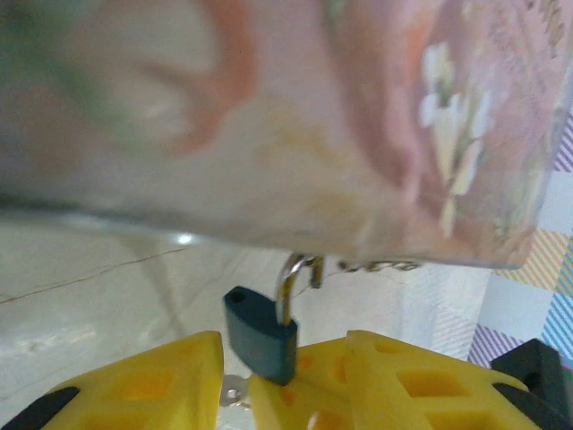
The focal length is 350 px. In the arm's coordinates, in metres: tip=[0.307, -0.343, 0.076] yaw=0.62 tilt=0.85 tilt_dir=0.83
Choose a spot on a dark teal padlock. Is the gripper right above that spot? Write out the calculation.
Dark teal padlock: pixel (259, 333)
Spot straight below the gripper: (267, 339)
Gap right in the image ~ -0.002 m
Gap up in the image ~ 0.003 m
Image right, in the arm's axes = (cos(yaw), sin(yaw)) = (cos(0.62), sin(0.62)) = (0.814, 0.581)
Image up, in the arm's axes = (-sin(yaw), cos(yaw)) = (-0.581, 0.814)
Move = gap right * image right + gap up * image up = -0.002 * (0.814, 0.581) + 0.003 * (-0.581, 0.814) = (-0.003, 0.001) m
New position = tip + move = (0.307, -0.343) + (-0.003, 0.001) = (0.304, -0.342) m
Distance to move = sqrt((-0.003)**2 + 0.001**2) = 0.003 m
Lined up (within 0.02 m)? 0.003 < 0.02, so yes
